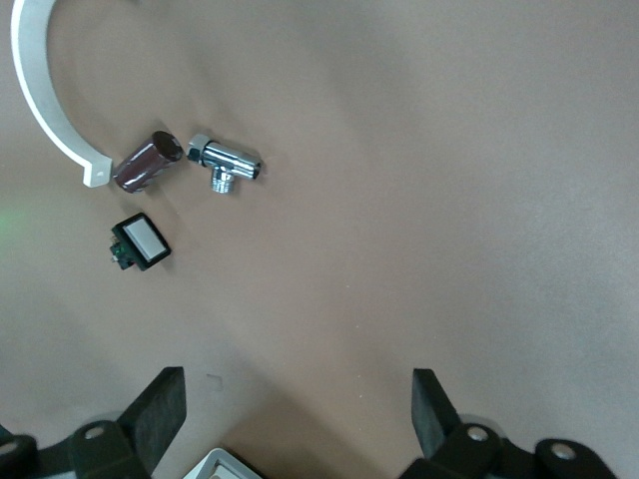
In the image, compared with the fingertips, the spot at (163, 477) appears lower.
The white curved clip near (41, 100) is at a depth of 13.7 in.
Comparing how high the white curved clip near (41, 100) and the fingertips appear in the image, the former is higher.
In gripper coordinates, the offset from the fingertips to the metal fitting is 2.5 in left, 4.4 in up and 6.1 in forward.
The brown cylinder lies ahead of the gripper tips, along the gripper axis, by 6.5 in.
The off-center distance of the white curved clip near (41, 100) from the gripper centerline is 9.7 in left.
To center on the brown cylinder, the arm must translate left.
